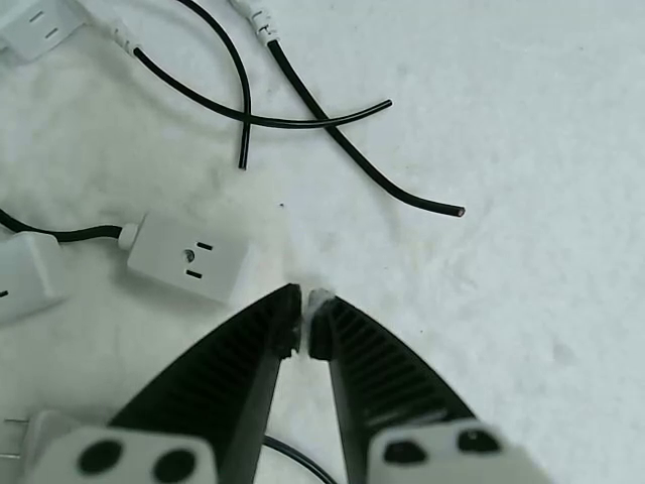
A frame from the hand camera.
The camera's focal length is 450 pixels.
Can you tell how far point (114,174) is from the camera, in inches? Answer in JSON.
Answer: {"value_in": 8.1}
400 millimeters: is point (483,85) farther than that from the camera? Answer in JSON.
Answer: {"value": false}
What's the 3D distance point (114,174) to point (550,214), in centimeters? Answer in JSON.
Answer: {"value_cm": 20.1}
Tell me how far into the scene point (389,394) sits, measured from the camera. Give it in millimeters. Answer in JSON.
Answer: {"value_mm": 95}
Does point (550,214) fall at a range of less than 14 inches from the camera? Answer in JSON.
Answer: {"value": true}
